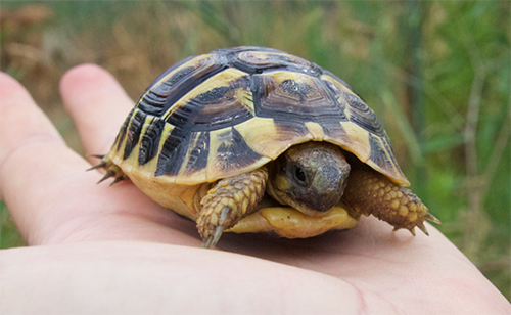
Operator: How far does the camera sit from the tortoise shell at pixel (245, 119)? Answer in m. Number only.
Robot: 0.127
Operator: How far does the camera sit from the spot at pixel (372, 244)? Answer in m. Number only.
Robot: 0.136
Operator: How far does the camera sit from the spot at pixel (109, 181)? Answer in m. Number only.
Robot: 0.163
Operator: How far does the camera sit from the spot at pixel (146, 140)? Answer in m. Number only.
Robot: 0.138
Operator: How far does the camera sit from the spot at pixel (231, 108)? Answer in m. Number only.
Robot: 0.129
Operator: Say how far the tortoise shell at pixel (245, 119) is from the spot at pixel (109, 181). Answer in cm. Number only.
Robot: 4.9
